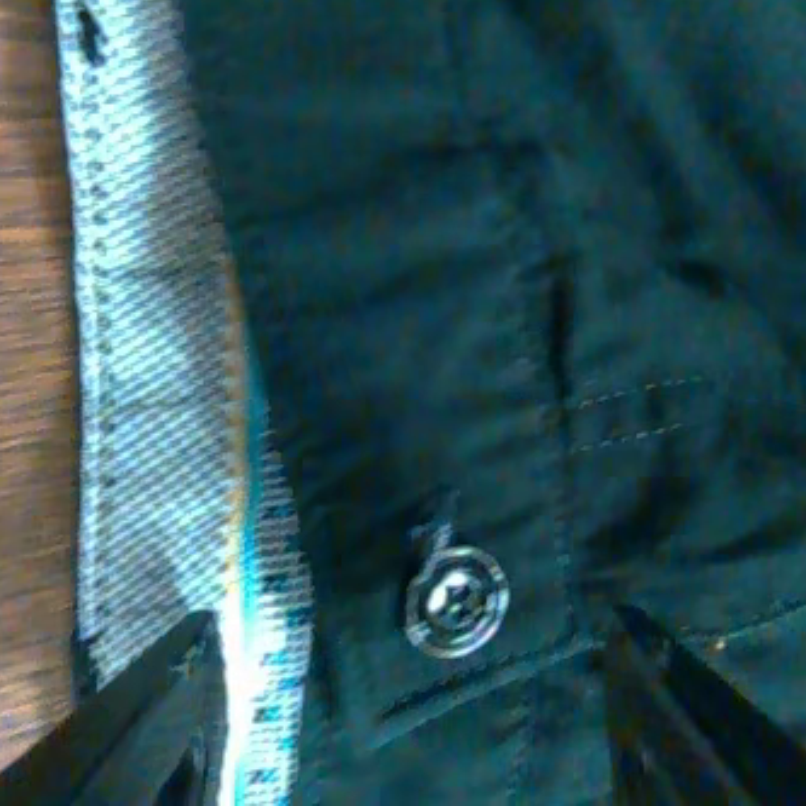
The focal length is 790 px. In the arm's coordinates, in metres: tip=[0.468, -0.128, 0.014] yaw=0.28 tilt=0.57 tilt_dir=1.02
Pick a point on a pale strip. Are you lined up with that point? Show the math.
Pale strip: pixel (139, 371)
Going straight down, the gripper lands at: (376, 613)
Error right in the image ≈ -0.029 m
Error up in the image ≈ 0.033 m
Image right, in the arm's axes = (cos(yaw), sin(yaw)) = (cos(0.28), sin(0.28)) = (0.961, 0.276)
Image up, in the arm's axes = (-sin(yaw), cos(yaw)) = (-0.276, 0.961)
Move = error right × image right + error up × image up = -0.029 × (0.961, 0.276) + 0.033 × (-0.276, 0.961) = (-0.037, 0.024) m
Goal = tip + move = (0.468, -0.128) + (-0.037, 0.024) = (0.431, -0.104) m
Length of the move = √((-0.037)² + 0.024²) = 0.044 m
Lined up (within 0.02 m)? 0.044 ≥ 0.02, so no
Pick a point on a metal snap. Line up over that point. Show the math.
Metal snap: pixel (456, 601)
Going straight down, the gripper lands at: (376, 613)
Error right in the image ≈ 0.013 m
Error up in the image ≈ 0.001 m
Image right, in the arm's axes = (cos(yaw), sin(yaw)) = (cos(0.28), sin(0.28)) = (0.961, 0.276)
Image up, in the arm's axes = (-sin(yaw), cos(yaw)) = (-0.276, 0.961)
Move = error right × image right + error up × image up = 0.013 × (0.961, 0.276) + 0.001 × (-0.276, 0.961) = (0.012, 0.005) m
Goal = tip + move = (0.468, -0.128) + (0.012, 0.005) = (0.480, -0.123) m
Length of the move = √(0.012² + 0.005²) = 0.013 m
Lined up before the move (within 0.02 m)? 0.013 < 0.02, so yes
